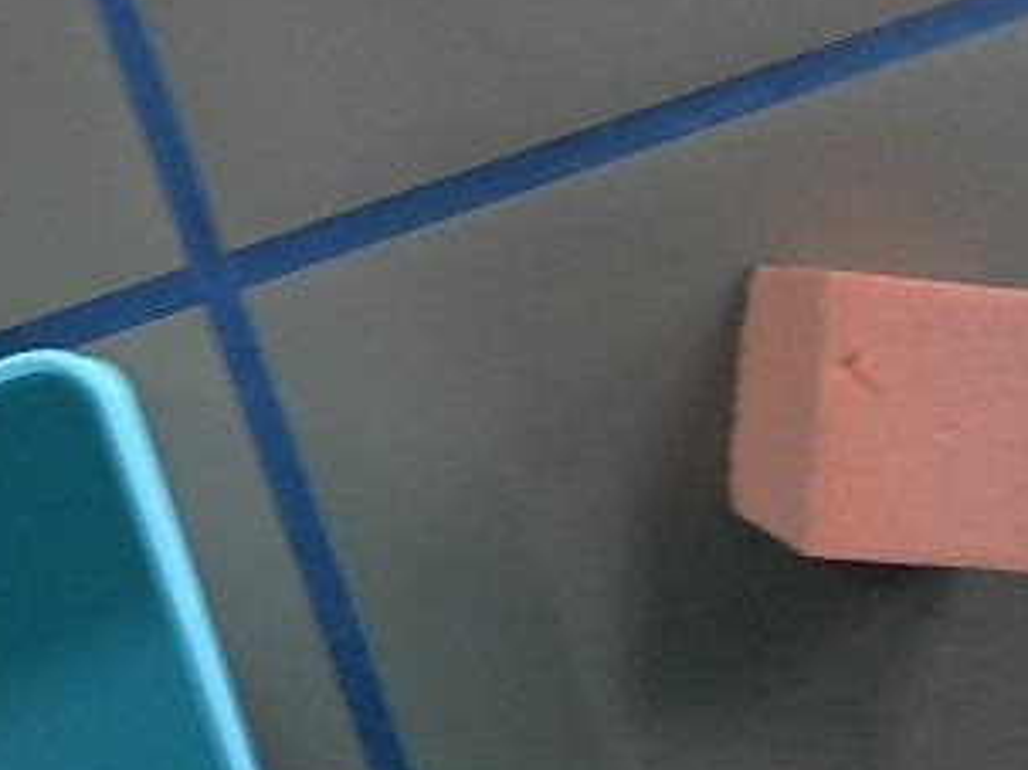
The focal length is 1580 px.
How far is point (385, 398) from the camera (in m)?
0.389
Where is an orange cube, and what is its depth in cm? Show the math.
Location: (917, 418)
Edge pixels: (914, 561), (933, 283)
Size in pixels = sqrt((933 - 914)^2 + (561 - 283)^2) = 279 px
Physical size ≈ 5.9 cm
Distance = focal length * physical size / size in pixels = 1580 * 5.9 / 279 = 33.4 cm
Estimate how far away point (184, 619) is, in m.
0.304
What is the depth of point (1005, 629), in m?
0.393
